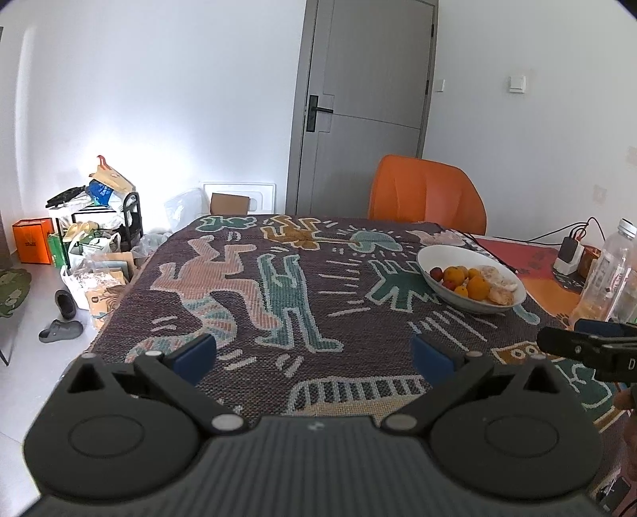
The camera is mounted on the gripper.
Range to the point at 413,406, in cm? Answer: 6cm.
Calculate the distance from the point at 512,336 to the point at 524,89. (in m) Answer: Estimated: 1.18m.
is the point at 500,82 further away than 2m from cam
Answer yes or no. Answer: No.
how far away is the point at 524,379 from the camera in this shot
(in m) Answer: Close to 0.07m.
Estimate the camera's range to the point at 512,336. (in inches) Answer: About 14in from the camera.
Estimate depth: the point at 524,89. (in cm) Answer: It's 86cm away.
